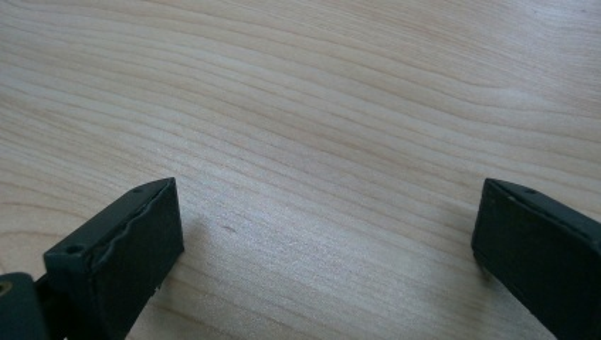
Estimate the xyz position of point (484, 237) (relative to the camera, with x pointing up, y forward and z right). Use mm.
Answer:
(-18, 81, 49)

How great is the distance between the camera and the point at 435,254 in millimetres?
95

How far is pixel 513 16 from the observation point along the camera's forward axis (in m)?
0.144

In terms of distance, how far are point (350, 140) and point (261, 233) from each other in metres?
0.046

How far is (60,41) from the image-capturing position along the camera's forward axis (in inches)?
5.38

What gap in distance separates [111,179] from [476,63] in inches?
5.94

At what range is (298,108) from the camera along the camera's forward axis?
0.120 meters

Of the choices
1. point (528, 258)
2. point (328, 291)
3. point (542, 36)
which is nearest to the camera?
point (528, 258)

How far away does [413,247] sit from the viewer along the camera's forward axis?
0.095 m

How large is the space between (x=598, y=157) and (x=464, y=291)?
0.074 metres

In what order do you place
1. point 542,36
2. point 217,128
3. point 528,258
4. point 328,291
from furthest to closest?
1. point 542,36
2. point 217,128
3. point 328,291
4. point 528,258

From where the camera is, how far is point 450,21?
0.143m

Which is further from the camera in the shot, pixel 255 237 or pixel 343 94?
pixel 343 94

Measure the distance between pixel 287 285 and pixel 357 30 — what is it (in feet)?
0.372

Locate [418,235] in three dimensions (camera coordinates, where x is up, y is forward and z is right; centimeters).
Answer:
(-2.1, 9.7, 3.8)

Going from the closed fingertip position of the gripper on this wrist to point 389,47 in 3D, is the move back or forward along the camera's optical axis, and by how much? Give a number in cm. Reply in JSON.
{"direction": "forward", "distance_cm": 2.2}

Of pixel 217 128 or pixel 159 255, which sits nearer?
pixel 159 255

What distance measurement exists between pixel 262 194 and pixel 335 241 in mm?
28

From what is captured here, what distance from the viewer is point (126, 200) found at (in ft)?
0.225

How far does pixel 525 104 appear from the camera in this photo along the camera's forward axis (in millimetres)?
121

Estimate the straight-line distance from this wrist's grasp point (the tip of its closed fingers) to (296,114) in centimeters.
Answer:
3.0

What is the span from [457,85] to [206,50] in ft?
0.351

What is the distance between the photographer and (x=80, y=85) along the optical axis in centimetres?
12.5

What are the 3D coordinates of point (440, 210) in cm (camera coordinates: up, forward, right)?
(-1.3, 10.1, 4.6)

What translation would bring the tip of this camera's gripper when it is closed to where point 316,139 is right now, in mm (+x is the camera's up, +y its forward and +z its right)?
(18, 1, -3)

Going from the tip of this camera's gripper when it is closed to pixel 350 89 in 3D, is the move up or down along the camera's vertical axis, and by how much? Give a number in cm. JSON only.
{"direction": "up", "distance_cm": 3.9}
